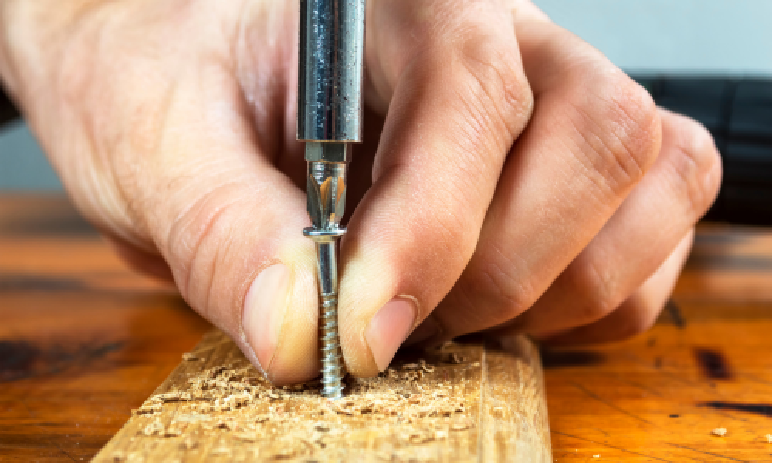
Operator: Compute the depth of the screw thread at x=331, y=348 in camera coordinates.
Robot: 16.1 centimeters
